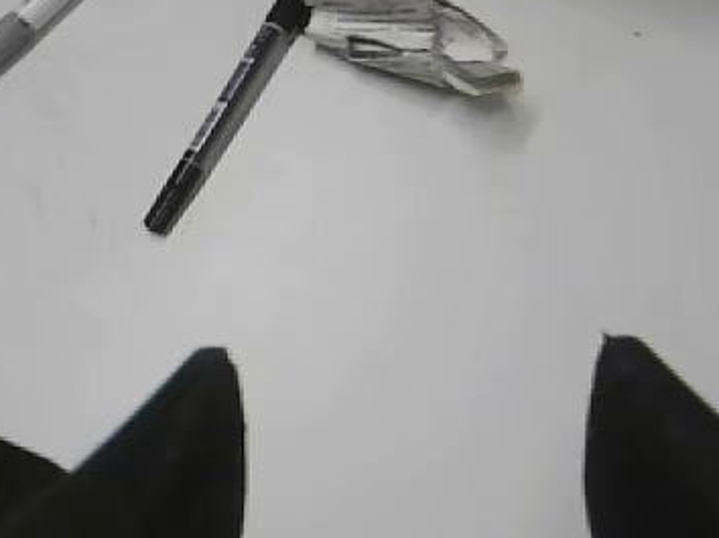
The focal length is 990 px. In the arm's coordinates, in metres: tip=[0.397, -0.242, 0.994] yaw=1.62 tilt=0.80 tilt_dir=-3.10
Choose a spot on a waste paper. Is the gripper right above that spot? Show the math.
Waste paper: pixel (397, 21)
Spot straight below the gripper: (405, 533)
Error right in the image ≈ -0.001 m
Error up in the image ≈ 0.175 m
Image right, in the arm's axes = (cos(yaw), sin(yaw)) = (cos(1.62), sin(1.62)) = (-0.049, 0.999)
Image up, in the arm's axes = (-sin(yaw), cos(yaw)) = (-0.999, -0.049)
Move = error right × image right + error up × image up = -0.001 × (-0.049, 0.999) + 0.175 × (-0.999, -0.049) = (-0.175, -0.010) m
Target = tip + move = (0.397, -0.242) + (-0.175, -0.010) = (0.222, -0.252) m
Length of the move = √((-0.175)² + (-0.010)²) = 0.175 m
Lined up (within 0.02 m)? 0.175 ≥ 0.02, so no
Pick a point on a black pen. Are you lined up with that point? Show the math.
Black pen: pixel (218, 110)
Spot straight below the gripper: (405, 533)
Error right in the image ≈ -0.064 m
Error up in the image ≈ 0.142 m
Image right, in the arm's axes = (cos(yaw), sin(yaw)) = (cos(1.62), sin(1.62)) = (-0.049, 0.999)
Image up, in the arm's axes = (-sin(yaw), cos(yaw)) = (-0.999, -0.049)
Move = error right × image right + error up × image up = -0.064 × (-0.049, 0.999) + 0.142 × (-0.999, -0.049) = (-0.139, -0.071) m
Target = tip + move = (0.397, -0.242) + (-0.139, -0.071) = (0.258, -0.313) m
Length of the move = √((-0.139)² + (-0.071)²) = 0.156 m
Lined up (within 0.02 m)? 0.156 ≥ 0.02, so no
